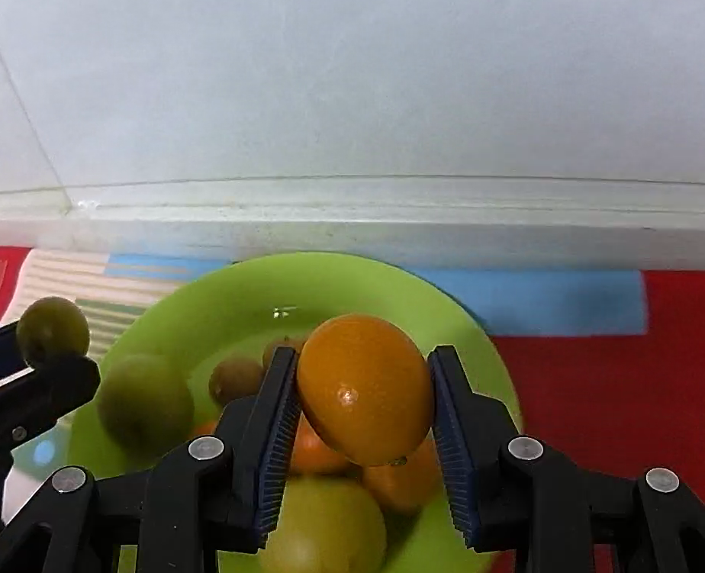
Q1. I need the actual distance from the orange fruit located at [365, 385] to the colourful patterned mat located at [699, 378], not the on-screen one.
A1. 193 millimetres

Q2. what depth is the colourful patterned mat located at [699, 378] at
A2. 188 millimetres

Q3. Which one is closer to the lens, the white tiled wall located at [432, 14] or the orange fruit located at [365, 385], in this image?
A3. the orange fruit

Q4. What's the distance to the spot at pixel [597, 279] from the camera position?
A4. 231 millimetres

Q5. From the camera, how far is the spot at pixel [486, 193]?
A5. 237 millimetres

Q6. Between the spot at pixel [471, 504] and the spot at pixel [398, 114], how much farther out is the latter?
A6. 140 millimetres

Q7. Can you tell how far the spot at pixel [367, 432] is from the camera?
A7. 103 millimetres

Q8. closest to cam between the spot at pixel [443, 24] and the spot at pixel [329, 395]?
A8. the spot at pixel [329, 395]

